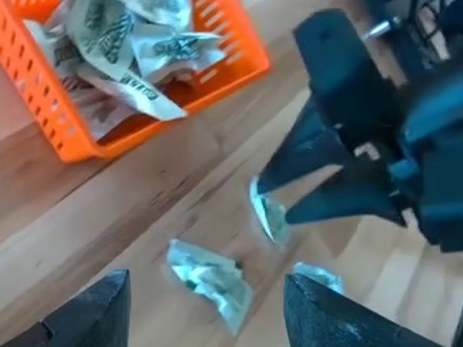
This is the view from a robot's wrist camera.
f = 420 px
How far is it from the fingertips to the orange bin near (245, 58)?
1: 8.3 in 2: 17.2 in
1
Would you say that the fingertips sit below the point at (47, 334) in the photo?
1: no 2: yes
1
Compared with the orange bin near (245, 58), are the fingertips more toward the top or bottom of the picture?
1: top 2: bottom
2
